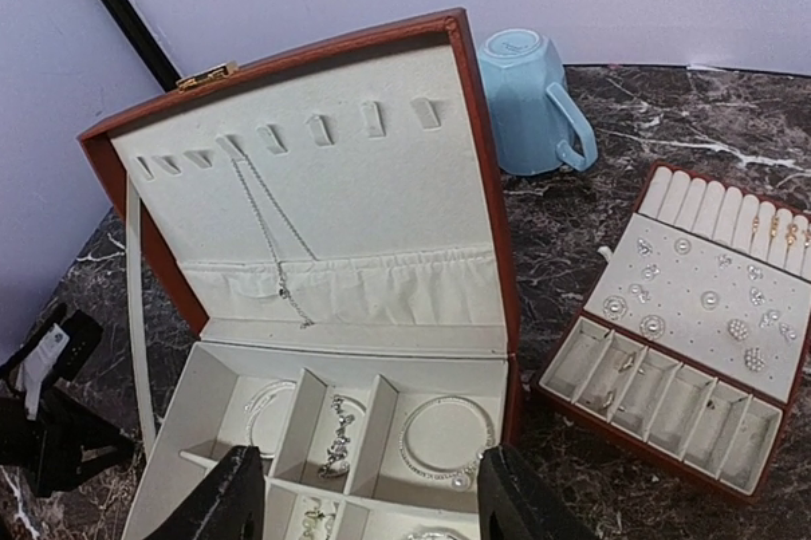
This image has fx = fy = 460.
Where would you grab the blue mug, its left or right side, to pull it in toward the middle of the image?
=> left
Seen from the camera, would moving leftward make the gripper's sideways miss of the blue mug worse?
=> yes
